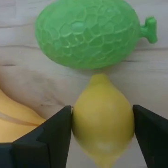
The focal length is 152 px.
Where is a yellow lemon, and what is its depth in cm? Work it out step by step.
Pixel: (102, 116)
Edge pixels: (79, 96), (127, 147)
Size in the image = √((127 − 79)² + (147 − 96)²) = 70 px
True size ≈ 4.4 cm
Distance from the camera = focal length × true size / size in the image = 152 × 4.4 / 70 = 9.6 cm
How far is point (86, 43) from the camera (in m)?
0.087
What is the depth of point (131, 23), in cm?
8.8
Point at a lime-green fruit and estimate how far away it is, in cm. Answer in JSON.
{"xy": [87, 32], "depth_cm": 8.5}
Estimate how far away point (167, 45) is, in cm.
11.9
